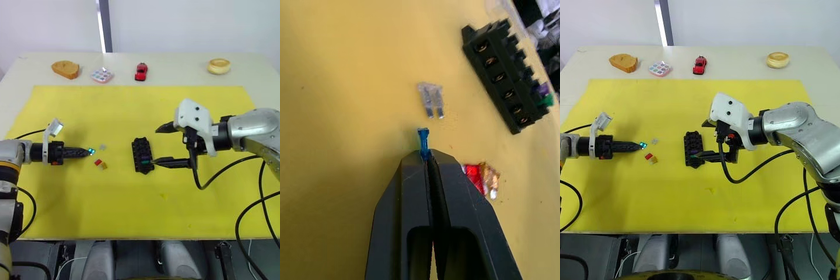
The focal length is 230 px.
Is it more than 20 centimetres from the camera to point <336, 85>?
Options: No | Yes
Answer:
No
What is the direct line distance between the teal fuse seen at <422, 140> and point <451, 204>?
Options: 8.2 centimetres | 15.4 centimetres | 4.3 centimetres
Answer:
4.3 centimetres
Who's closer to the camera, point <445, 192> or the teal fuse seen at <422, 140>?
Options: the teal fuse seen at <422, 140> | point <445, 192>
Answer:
point <445, 192>
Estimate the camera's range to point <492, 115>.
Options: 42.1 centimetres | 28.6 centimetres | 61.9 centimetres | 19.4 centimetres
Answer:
19.4 centimetres
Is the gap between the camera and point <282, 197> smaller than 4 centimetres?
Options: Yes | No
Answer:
No
